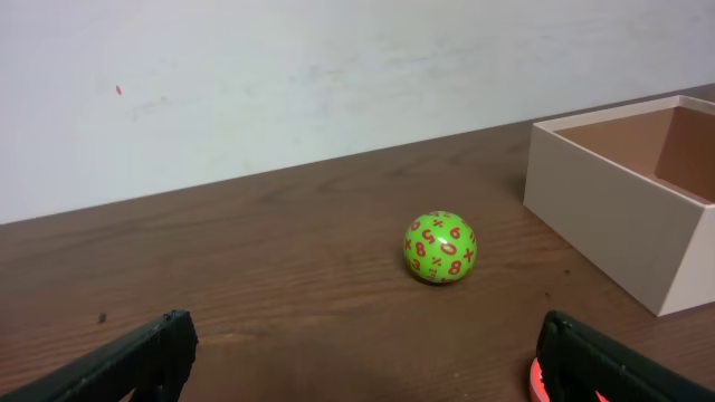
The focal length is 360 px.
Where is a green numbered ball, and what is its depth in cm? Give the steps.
Location: (440, 240)
Endpoints: (403, 246), (476, 246)
Span in pixels = 476 - 403 = 73 px
True span: about 6.3 cm
Distance = focal length * true span / span in pixels = 360 * 6.3 / 73 = 31.1 cm
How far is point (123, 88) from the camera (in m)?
0.507
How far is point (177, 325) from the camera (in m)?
0.088
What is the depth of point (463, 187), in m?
0.492
